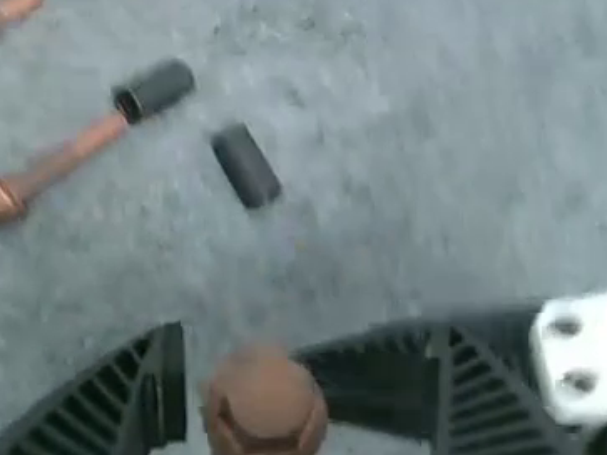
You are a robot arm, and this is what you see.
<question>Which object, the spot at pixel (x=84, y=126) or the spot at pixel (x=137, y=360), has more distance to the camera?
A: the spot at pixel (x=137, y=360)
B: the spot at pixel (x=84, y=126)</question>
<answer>B</answer>
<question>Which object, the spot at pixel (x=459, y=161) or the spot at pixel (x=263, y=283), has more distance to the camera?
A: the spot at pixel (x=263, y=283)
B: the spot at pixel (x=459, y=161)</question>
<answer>B</answer>
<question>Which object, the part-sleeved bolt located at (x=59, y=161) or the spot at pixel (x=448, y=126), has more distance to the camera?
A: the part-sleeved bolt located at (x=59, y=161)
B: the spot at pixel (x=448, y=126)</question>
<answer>B</answer>
